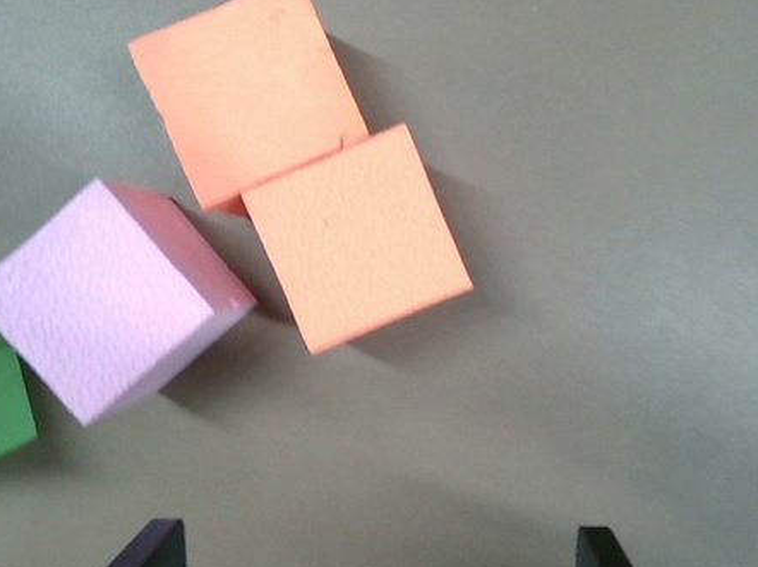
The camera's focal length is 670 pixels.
Going by the picture, should the pink block at (115, 293) be shifted left or right to make it less off-centre?
Right

Sweeping across the image from its left edge, which of the orange cube at (244, 83) or the pink block at (115, 293) would the gripper draw level with first?
The pink block

